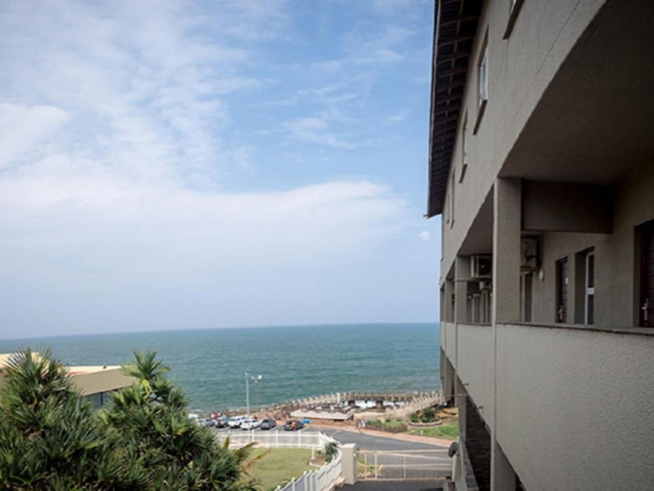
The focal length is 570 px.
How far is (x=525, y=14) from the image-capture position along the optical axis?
534cm

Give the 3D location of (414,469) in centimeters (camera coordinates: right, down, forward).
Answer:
(409, 1043, 2652)

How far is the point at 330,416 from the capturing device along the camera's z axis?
55250 mm

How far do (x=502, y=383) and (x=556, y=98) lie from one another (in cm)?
342

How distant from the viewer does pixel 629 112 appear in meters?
4.72

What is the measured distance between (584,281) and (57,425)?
25.8ft

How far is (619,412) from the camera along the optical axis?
3166 mm

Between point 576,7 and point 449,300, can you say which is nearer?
point 576,7

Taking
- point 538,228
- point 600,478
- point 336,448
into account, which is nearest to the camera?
point 600,478

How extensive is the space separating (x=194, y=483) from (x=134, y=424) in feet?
5.18

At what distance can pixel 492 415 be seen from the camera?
7270mm

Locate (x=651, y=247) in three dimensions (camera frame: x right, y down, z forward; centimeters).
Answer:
(376, 3, 660)

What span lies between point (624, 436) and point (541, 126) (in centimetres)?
303

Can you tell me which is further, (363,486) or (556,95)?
(363,486)

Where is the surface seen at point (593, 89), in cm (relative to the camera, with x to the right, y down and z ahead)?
(201, -118, 429)

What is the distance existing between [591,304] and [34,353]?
30.5ft

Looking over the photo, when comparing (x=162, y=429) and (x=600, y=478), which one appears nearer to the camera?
(x=600, y=478)

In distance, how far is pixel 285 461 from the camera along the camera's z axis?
29.1m

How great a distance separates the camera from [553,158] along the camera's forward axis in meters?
6.14

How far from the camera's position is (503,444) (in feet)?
21.6

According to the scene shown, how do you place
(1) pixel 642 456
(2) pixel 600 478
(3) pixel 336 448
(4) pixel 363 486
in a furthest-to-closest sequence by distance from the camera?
(3) pixel 336 448 > (4) pixel 363 486 > (2) pixel 600 478 > (1) pixel 642 456

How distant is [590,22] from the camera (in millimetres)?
3377

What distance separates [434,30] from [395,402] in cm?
6351
